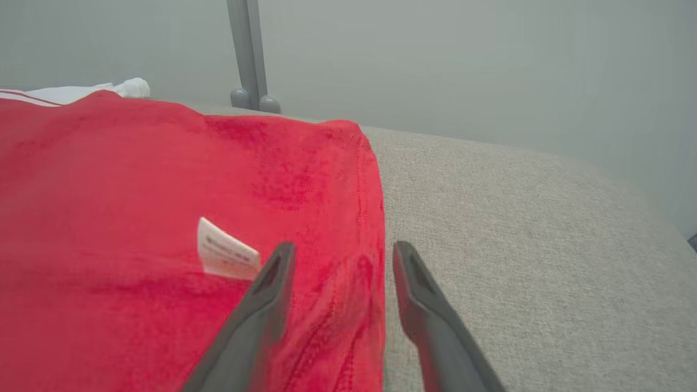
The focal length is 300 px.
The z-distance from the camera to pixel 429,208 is 205 mm.
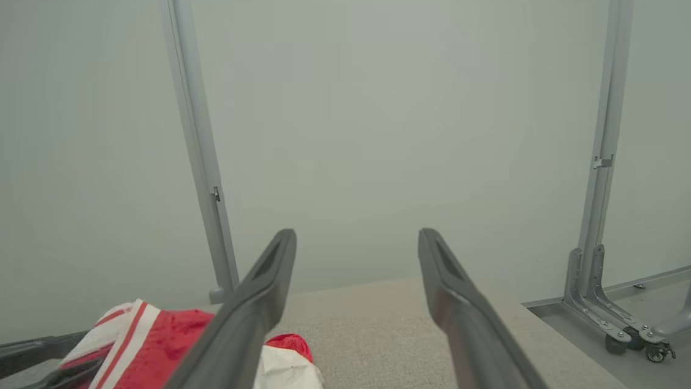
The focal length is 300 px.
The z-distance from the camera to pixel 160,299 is 745 mm.
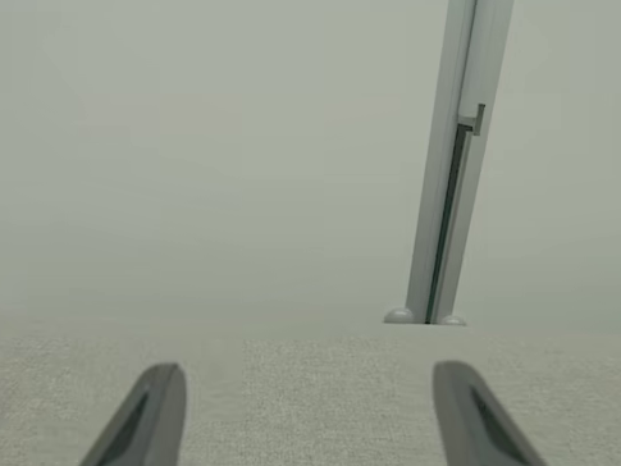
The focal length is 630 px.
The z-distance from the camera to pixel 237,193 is 761 mm.
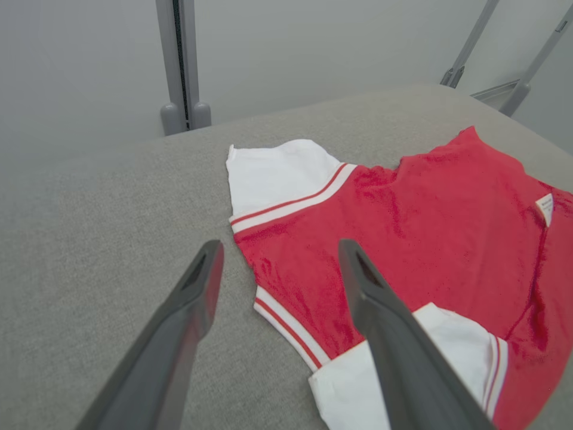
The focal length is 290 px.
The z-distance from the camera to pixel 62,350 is 175 mm.
